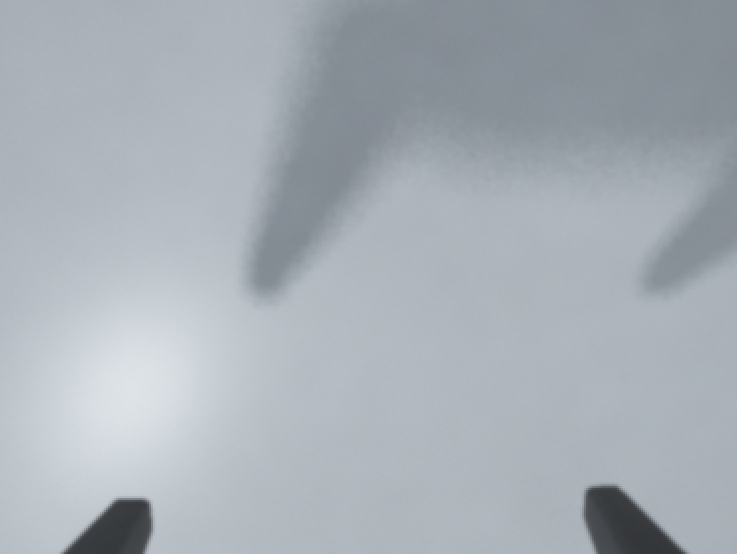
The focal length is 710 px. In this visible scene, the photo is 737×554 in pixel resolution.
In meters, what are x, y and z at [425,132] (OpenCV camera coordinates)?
(0.010, -0.025, 0.119)

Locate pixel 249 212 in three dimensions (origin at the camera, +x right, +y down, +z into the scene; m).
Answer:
(-0.021, -0.012, 0.125)

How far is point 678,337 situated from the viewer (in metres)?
0.134

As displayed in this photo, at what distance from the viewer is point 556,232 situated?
0.414 feet

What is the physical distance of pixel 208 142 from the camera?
12.0 centimetres

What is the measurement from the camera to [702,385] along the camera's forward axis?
13.9cm

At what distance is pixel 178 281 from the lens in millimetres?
130

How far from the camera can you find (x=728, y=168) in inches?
4.79

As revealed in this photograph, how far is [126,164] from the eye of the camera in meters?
0.122

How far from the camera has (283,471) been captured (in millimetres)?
146

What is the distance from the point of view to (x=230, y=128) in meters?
0.119
